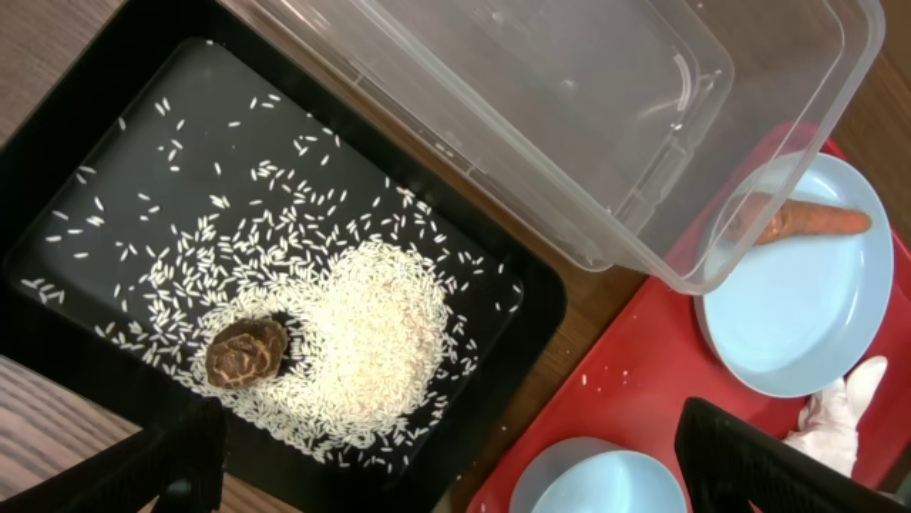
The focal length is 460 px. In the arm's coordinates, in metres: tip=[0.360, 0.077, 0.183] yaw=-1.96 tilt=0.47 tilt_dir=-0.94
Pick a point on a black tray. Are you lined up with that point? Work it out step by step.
Black tray: pixel (67, 134)
Going straight down, the gripper lands at: (372, 295)
Offset right in the picture ≈ -0.144 m
Offset up in the picture ≈ 0.083 m
Picture right, in the arm's axes = (cos(yaw), sin(yaw)) = (cos(-1.96), sin(-1.96)) = (-0.379, -0.925)
Picture up, in the arm's axes = (-sin(yaw), cos(yaw)) = (0.925, -0.379)
Move = offset right × picture right + offset up × picture up = -0.144 × (-0.379, -0.925) + 0.083 × (0.925, -0.379) = (0.131, 0.102) m
New position = tip + move = (0.360, 0.077) + (0.131, 0.102) = (0.491, 0.179) m
Length of the move = √(0.131² + 0.102²) = 0.166 m
Lined up (within 0.02 m)? 0.166 ≥ 0.02, so no
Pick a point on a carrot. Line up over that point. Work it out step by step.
Carrot: pixel (804, 218)
Going straight down, the gripper lands at: (372, 295)
Offset right in the picture ≈ 0.302 m
Offset up in the picture ≈ 0.051 m
Picture right, in the arm's axes = (cos(yaw), sin(yaw)) = (cos(-1.96), sin(-1.96)) = (-0.379, -0.925)
Picture up, in the arm's axes = (-sin(yaw), cos(yaw)) = (0.925, -0.379)
Move = offset right × picture right + offset up × picture up = 0.302 × (-0.379, -0.925) + 0.051 × (0.925, -0.379) = (-0.067, -0.299) m
New position = tip + move = (0.360, 0.077) + (-0.067, -0.299) = (0.293, -0.222) m
Length of the move = √((-0.067)² + (-0.299)²) = 0.306 m
Already lined up (within 0.02 m)? 0.306 ≥ 0.02, so no
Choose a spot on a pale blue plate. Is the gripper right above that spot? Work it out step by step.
Pale blue plate: pixel (792, 314)
Going straight down, the gripper lands at: (372, 295)
Offset right in the picture ≈ 0.332 m
Offset up in the picture ≈ -0.025 m
Picture right, in the arm's axes = (cos(yaw), sin(yaw)) = (cos(-1.96), sin(-1.96)) = (-0.379, -0.925)
Picture up, in the arm's axes = (-sin(yaw), cos(yaw)) = (0.925, -0.379)
Move = offset right × picture right + offset up × picture up = 0.332 × (-0.379, -0.925) + (-0.025) × (0.925, -0.379) = (-0.149, -0.298) m
New position = tip + move = (0.360, 0.077) + (-0.149, -0.298) = (0.211, -0.221) m
Length of the move = √((-0.149)² + (-0.298)²) = 0.333 m
Lined up (within 0.02 m)? 0.333 ≥ 0.02, so no
